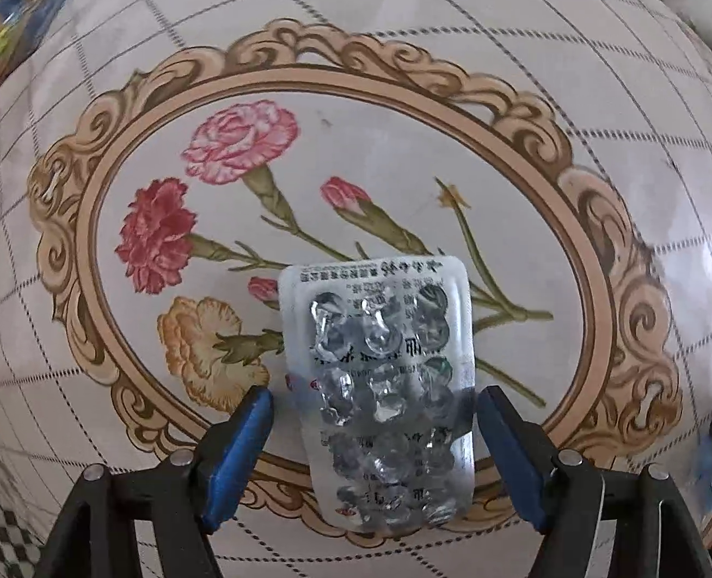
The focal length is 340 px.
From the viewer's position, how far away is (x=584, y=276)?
0.114m

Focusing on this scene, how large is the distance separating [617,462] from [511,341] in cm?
10.2

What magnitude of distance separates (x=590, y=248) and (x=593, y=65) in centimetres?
10.2

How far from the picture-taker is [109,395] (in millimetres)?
120

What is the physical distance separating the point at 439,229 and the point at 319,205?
0.044 meters

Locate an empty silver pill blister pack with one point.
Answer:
[380,388]

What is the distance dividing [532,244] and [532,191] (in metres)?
0.022

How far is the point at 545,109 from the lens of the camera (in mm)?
113

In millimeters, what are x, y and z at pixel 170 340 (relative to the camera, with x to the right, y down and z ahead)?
(-76, 20, 120)

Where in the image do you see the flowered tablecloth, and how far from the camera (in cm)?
(371, 148), 11.6 cm

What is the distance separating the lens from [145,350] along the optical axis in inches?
4.74

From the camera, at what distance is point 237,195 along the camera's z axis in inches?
4.65

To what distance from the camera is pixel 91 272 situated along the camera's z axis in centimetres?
12.0

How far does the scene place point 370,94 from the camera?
11.6 cm

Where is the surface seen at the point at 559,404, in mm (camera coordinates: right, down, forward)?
(86, 49, 115)

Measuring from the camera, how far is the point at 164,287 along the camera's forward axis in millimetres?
120
